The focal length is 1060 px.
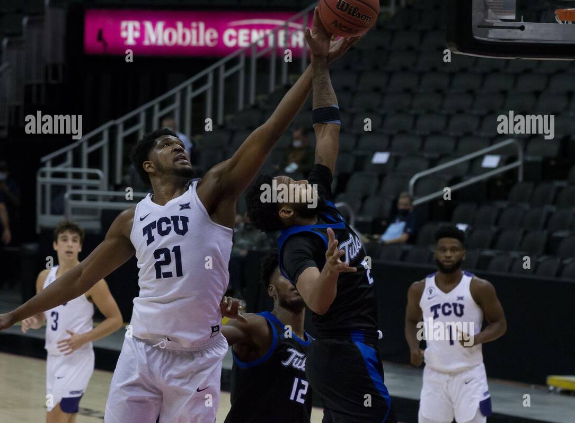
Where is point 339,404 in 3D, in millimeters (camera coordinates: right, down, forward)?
(207, 768, 4225)

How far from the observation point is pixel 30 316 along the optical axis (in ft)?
13.9

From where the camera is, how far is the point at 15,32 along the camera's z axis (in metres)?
16.6

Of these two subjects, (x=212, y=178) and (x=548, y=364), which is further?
(x=548, y=364)

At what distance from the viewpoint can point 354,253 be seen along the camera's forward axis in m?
4.18

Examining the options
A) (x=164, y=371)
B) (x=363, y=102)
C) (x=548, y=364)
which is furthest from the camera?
(x=363, y=102)

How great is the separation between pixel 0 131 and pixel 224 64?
10.7 ft

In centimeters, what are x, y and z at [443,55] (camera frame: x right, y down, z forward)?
(202, -202, 1377)

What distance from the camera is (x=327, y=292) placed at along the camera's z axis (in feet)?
12.3

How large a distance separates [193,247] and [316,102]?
0.79m

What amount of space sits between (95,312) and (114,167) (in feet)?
16.4

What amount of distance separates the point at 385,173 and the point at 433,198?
95cm

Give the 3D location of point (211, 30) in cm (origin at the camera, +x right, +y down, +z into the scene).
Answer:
(-111, -262, 1540)

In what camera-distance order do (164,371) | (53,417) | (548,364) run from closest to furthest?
(164,371)
(53,417)
(548,364)

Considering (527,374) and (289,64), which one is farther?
(289,64)

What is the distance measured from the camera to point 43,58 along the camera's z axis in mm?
14723

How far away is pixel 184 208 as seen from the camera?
4.04 meters

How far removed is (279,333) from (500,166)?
25.9ft

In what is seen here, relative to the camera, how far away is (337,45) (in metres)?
4.22

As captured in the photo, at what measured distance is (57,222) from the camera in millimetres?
12573

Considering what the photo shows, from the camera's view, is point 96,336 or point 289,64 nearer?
point 96,336

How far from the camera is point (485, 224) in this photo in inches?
425

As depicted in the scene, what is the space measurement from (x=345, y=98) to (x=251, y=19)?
2.37 meters
